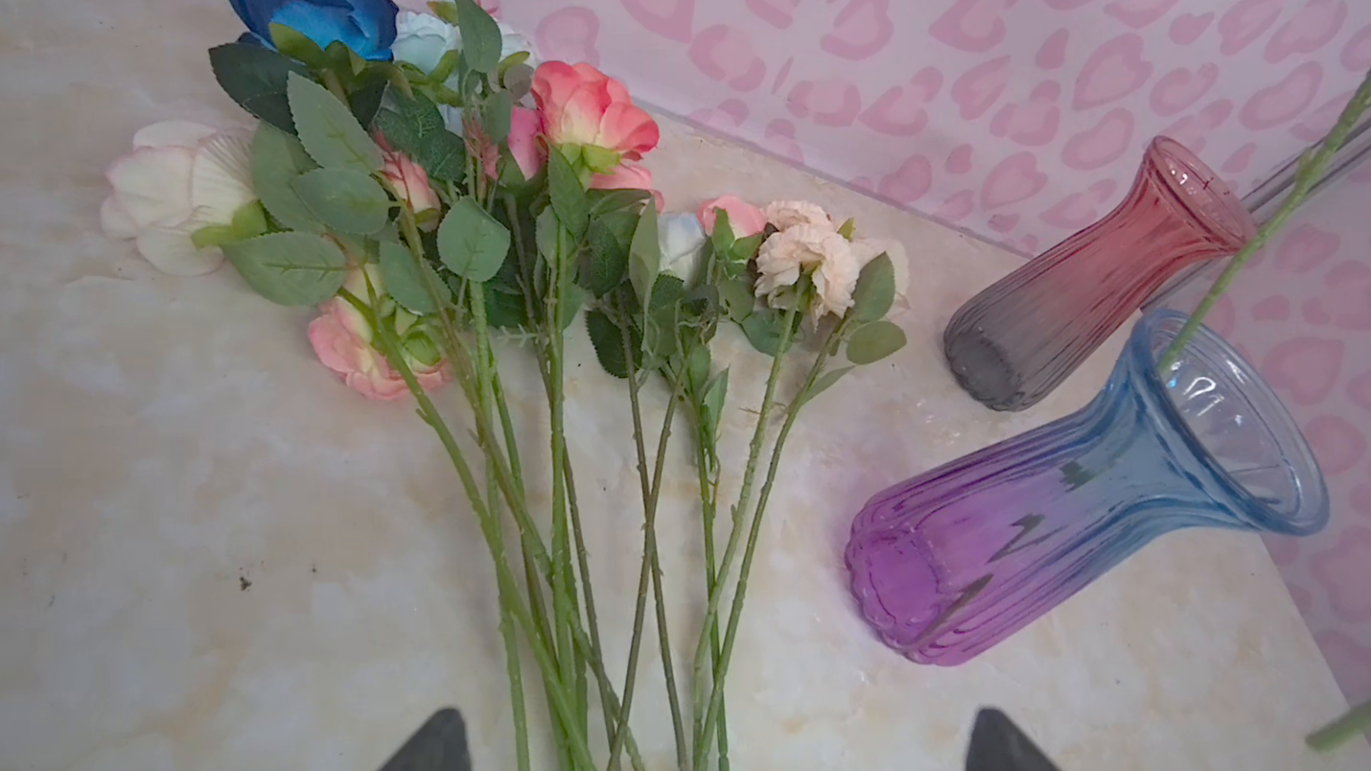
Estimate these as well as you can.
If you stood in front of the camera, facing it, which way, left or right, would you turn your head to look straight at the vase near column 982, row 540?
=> Left
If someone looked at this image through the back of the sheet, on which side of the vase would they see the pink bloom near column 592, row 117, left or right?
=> Right
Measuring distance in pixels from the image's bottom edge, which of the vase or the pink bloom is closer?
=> The vase
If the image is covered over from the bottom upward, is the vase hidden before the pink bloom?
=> Yes
